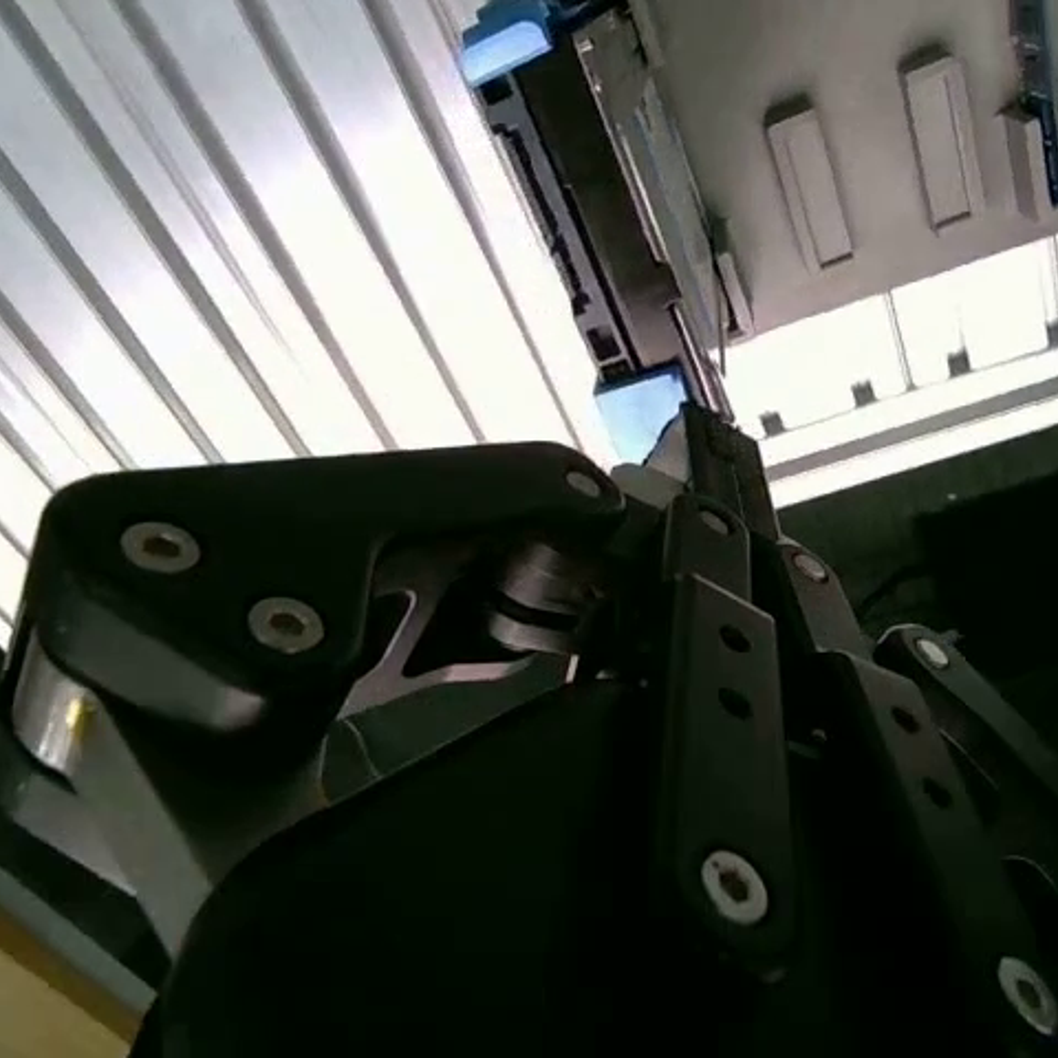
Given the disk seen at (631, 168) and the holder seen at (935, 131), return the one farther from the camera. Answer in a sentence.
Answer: Between the disk seen at (631, 168) and the holder seen at (935, 131), the more distant from the lens is the holder.
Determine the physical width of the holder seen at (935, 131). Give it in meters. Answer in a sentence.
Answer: A grasp on the holder seen at (935, 131) requires a jaw opening of about 0.018 m.
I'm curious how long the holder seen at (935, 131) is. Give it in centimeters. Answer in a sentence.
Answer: The longest visible dimension of the holder seen at (935, 131) is 5.4 cm.
